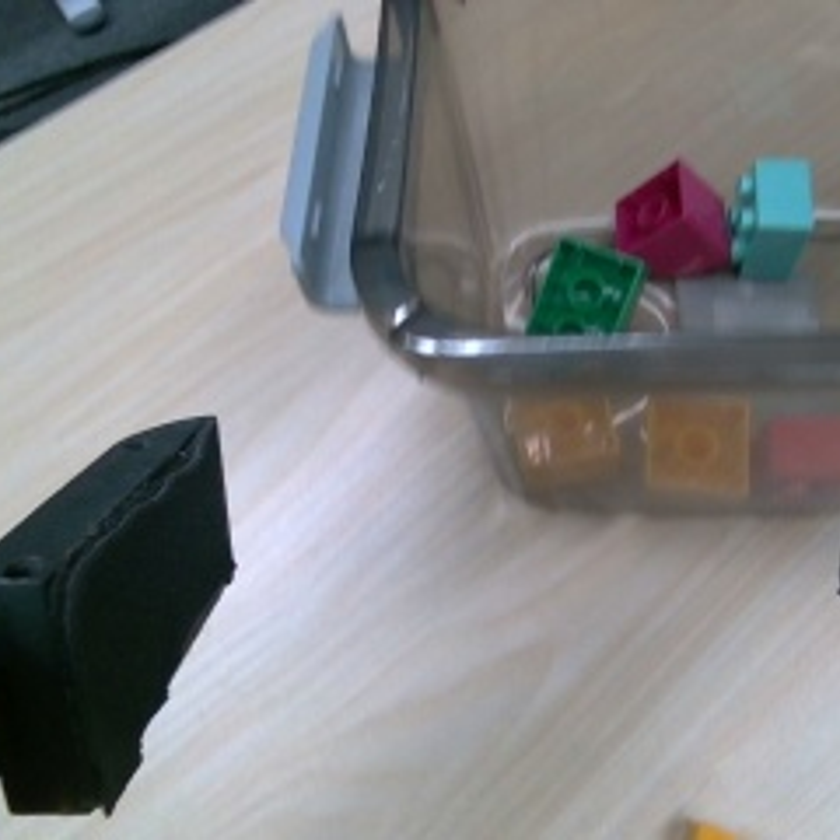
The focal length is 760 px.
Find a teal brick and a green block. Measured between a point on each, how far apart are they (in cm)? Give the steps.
Teal brick: pixel (775, 187), depth ≈ 27.2 cm
Green block: pixel (596, 278), depth ≈ 27.6 cm
Difference across the image ≈ 7.2 cm
Depth difference = 27.6 - 27.2 = 0.4 cm
Total distance = √(difference across the image² + depth difference²) = √(7.2² + 0.4²) = 7.2 cm
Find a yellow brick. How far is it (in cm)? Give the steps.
Position in the image: (694, 428)
Opposite edges: (649, 448), (747, 448)
Size in the image = 747 - 649 = 98 px
Actual size ≈ 2.4 cm
Depth = focal length × actual size / size in the image = 760 × 2.4 / 98 = 18.6 cm
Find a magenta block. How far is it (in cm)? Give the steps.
Position in the image: (673, 232)
Opposite edges: (673, 162), (673, 278)
Size in the image = 278 - 162 = 116 px
Actual size ≈ 4.3 cm
Depth = focal length × actual size / size in the image = 760 × 4.3 / 116 = 28.2 cm
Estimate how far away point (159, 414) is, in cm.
30.0
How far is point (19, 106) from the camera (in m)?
1.323
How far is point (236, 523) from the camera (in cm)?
27.6
